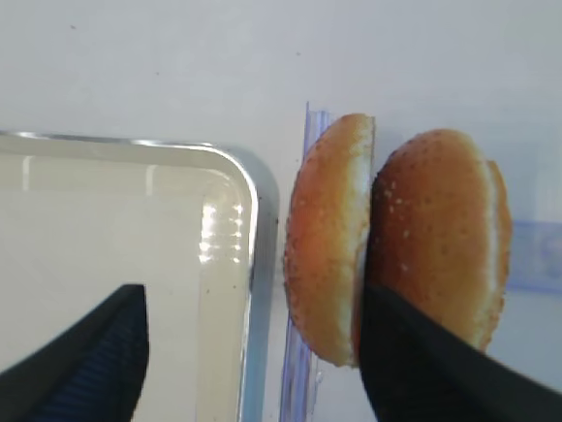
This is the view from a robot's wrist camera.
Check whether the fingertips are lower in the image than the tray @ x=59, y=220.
Yes.

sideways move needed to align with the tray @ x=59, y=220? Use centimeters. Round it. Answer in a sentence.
Lining my fingers up with the tray @ x=59, y=220 takes a sideways move of 11 cm to the left.

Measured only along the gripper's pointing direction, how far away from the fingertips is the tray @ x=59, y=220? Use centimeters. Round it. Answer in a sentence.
Along the gripper's pointing direction, the tray @ x=59, y=220 lies ahead of the fingertips by 14 cm.

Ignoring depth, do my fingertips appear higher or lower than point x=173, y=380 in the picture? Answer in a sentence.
In the picture, the fingertips appear higher than point x=173, y=380.

